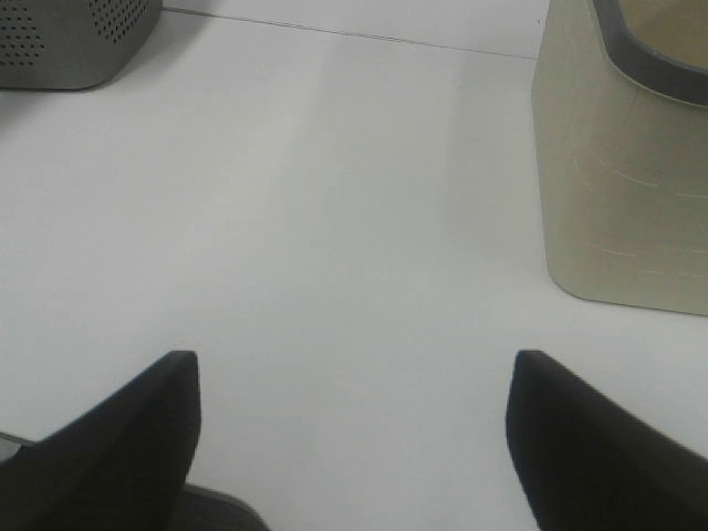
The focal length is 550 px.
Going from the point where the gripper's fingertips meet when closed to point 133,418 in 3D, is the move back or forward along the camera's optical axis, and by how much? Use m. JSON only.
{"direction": "back", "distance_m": 0.033}

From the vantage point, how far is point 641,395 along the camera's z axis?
0.310 m

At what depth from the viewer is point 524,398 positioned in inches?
4.36

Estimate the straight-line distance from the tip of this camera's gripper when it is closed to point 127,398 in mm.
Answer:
47

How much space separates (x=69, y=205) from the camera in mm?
394

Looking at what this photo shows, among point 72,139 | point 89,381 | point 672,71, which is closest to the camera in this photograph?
point 672,71

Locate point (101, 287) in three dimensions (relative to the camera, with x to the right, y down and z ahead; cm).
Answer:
(-15.8, 2.6, 34.9)

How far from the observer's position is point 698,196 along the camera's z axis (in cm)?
26.5

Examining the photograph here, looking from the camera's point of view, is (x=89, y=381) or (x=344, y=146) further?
(x=344, y=146)

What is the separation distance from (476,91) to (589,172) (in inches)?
8.98

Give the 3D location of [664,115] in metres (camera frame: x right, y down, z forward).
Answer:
(0.131, -0.055, 0.236)

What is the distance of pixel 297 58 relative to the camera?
1.702 ft

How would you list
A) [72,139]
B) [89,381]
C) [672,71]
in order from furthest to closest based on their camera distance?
[72,139], [89,381], [672,71]

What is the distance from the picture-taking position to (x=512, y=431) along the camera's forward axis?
11.6 centimetres

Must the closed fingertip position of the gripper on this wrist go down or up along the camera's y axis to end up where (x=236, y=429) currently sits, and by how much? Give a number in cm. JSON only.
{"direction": "down", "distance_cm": 6.5}

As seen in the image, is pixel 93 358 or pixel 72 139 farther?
pixel 72 139

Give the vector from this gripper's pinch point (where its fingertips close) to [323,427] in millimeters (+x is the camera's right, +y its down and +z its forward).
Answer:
(-16, 65, 174)

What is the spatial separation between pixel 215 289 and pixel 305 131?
165mm

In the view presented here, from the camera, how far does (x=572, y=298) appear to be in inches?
13.77

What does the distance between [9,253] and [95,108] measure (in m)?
0.155

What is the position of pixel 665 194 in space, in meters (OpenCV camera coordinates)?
(0.149, -0.025, 0.268)

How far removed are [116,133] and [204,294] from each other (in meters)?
0.181

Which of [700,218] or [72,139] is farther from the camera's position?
[72,139]

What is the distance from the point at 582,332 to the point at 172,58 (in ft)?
1.375

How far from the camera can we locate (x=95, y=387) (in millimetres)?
307

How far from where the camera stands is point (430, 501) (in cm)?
27.3

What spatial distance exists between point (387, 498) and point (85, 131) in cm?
36.0
